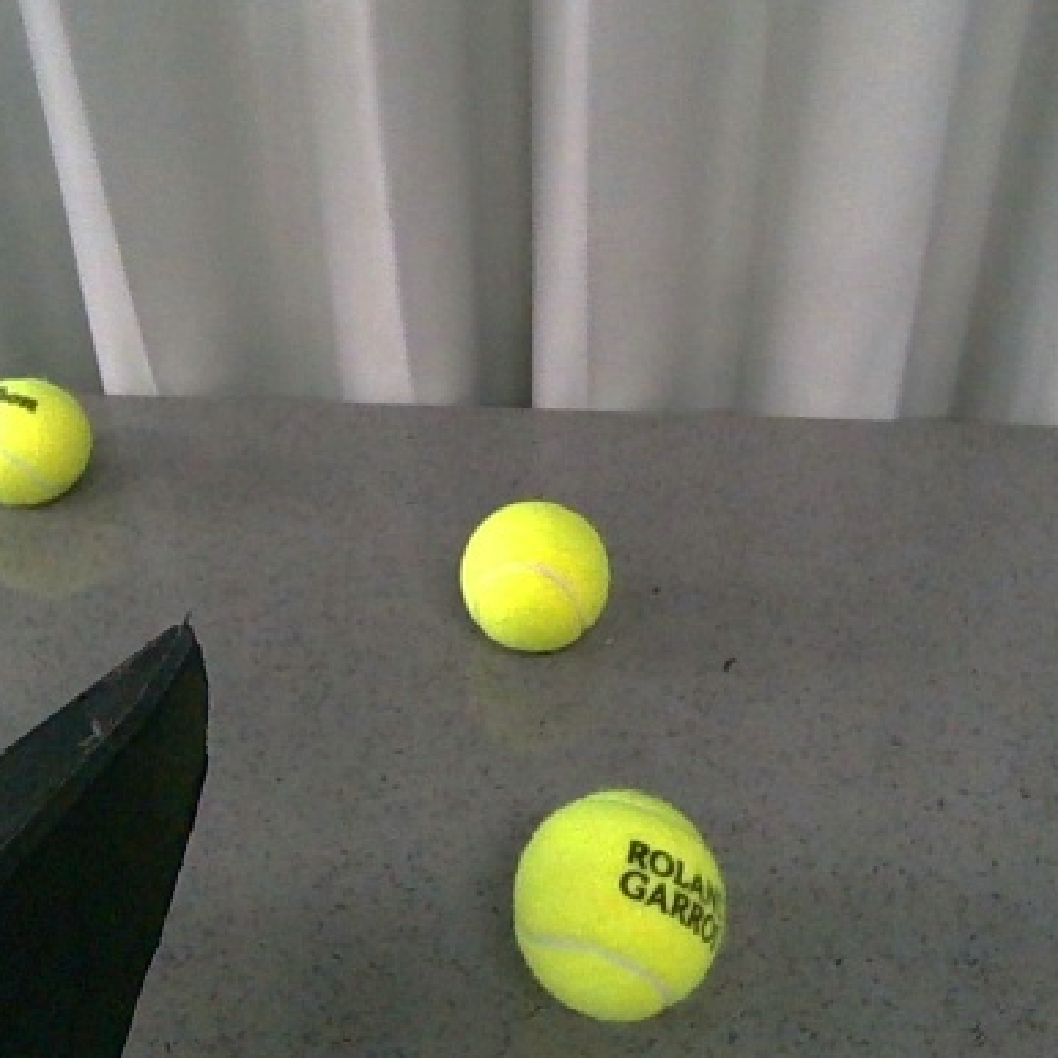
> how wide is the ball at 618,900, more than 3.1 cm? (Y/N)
Y.
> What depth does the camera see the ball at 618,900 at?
The depth is 0.325 m.
